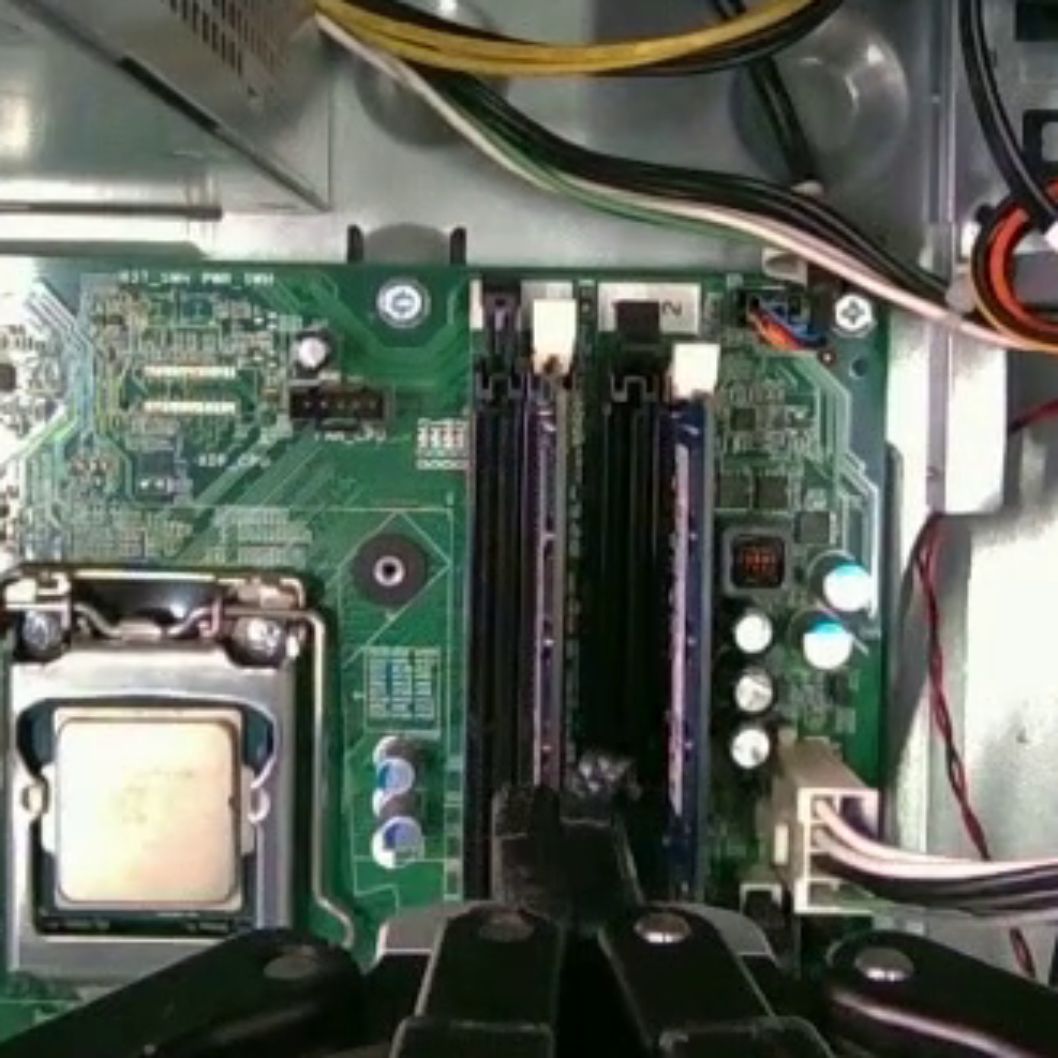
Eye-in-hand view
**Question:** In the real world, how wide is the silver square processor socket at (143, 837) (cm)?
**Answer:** Approximately 3.0 cm

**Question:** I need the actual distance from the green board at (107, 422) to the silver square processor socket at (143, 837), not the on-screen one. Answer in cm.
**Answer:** Approximately 6.6 cm

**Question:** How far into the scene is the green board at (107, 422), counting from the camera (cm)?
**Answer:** Approximately 20.7 cm

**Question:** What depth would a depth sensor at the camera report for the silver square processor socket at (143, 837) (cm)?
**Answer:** Approximately 20.2 cm

